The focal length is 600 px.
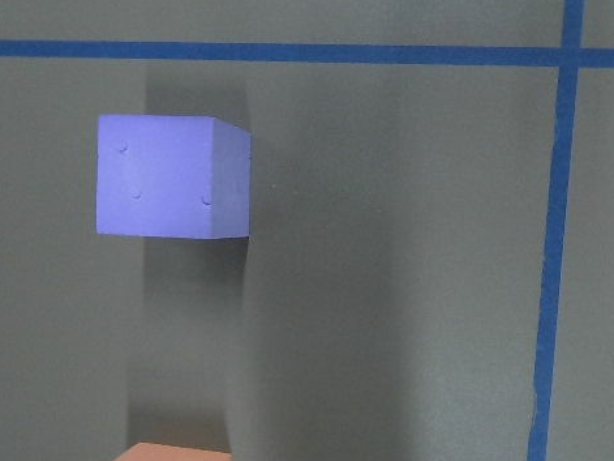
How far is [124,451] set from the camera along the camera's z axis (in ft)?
1.25

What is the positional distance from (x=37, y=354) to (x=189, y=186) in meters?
0.18

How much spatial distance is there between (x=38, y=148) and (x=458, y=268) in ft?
0.88

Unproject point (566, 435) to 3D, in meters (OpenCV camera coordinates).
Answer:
(0.145, 0.114, 0.323)

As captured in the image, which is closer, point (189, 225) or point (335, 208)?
point (189, 225)

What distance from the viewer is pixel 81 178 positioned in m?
0.38

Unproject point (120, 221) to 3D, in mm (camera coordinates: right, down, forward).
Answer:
(-93, -4, 310)

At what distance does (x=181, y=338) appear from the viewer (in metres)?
0.37

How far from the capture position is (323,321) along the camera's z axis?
0.35 meters

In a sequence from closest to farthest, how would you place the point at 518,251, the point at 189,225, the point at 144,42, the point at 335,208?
the point at 189,225 < the point at 518,251 < the point at 335,208 < the point at 144,42

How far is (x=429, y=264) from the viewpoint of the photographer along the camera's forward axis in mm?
337

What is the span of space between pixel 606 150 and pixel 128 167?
0.25 meters

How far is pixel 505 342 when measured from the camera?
0.33m

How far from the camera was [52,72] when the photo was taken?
38.5 centimetres

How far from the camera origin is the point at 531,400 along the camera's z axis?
0.33 meters

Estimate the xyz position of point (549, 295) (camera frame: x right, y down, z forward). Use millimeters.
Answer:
(134, 36, 324)

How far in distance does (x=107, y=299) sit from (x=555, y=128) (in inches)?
11.15

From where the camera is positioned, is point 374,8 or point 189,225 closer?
point 189,225

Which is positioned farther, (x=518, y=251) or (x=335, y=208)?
(x=335, y=208)

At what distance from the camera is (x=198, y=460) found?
354 mm

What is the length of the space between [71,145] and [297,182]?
0.14m

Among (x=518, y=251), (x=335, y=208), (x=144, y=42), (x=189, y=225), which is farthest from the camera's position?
(x=144, y=42)

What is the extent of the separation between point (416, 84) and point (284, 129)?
8.0cm
